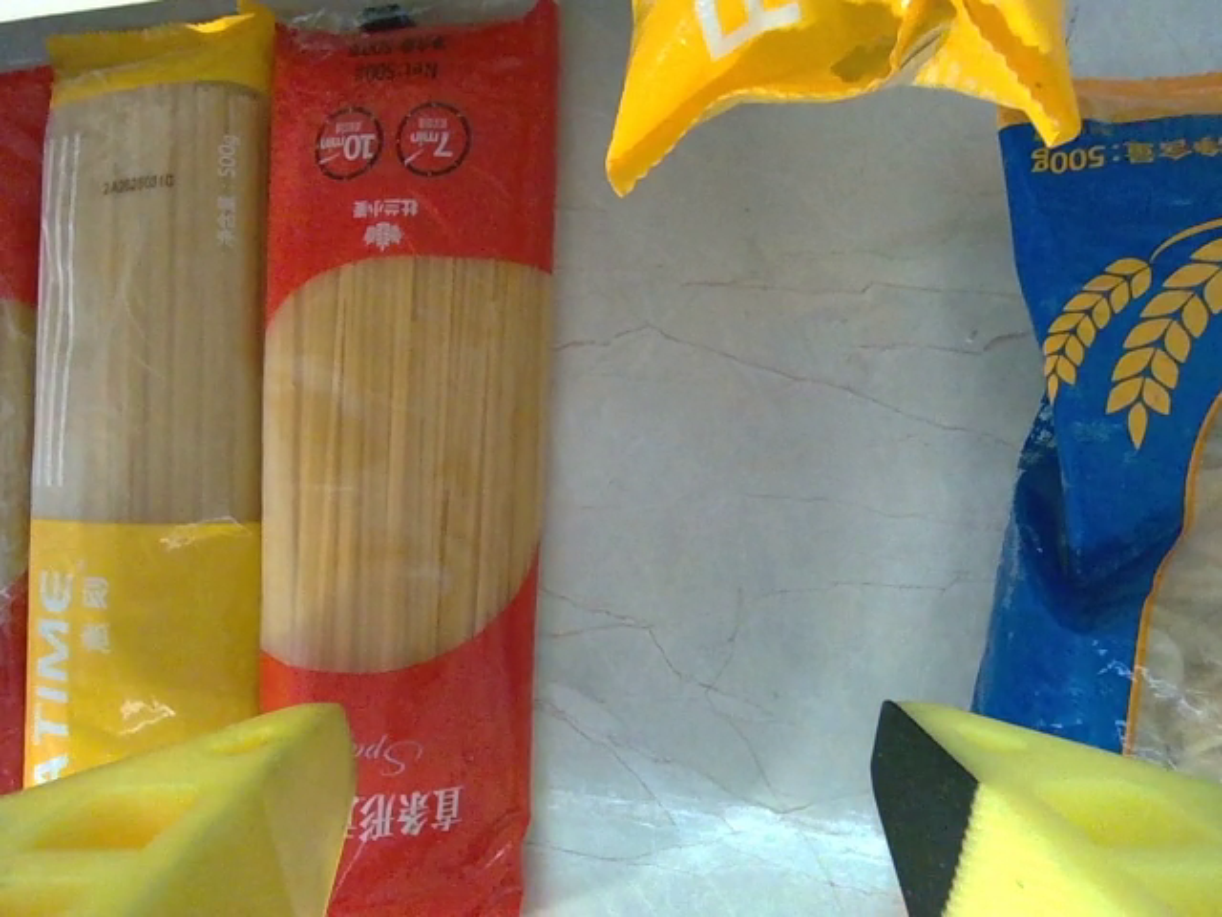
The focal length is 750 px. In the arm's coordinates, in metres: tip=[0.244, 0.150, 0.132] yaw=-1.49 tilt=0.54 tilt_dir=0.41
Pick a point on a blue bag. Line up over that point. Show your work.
Blue bag: at (1106, 383)
Going straight down, the gripper lands at: (694, 606)
Gap right in the image ≈ 0.090 m
Gap up in the image ≈ 0.054 m
Image right, in the arm's axes = (cos(yaw), sin(yaw)) = (cos(-1.49), sin(-1.49)) = (0.081, -0.997)
Image up, in the arm's axes = (-sin(yaw), cos(yaw)) = (0.997, 0.081)
Move = gap right × image right + gap up × image up = 0.090 × (0.081, -0.997) + 0.054 × (0.997, 0.081) = (0.061, -0.085) m
New position = tip + move = (0.244, 0.150) + (0.061, -0.085) = (0.305, 0.065) m
Length of the move = √(0.061² + (-0.085)²) = 0.105 m
Lined up to begin with (within 0.02 m)? 0.105 ≥ 0.02, so no
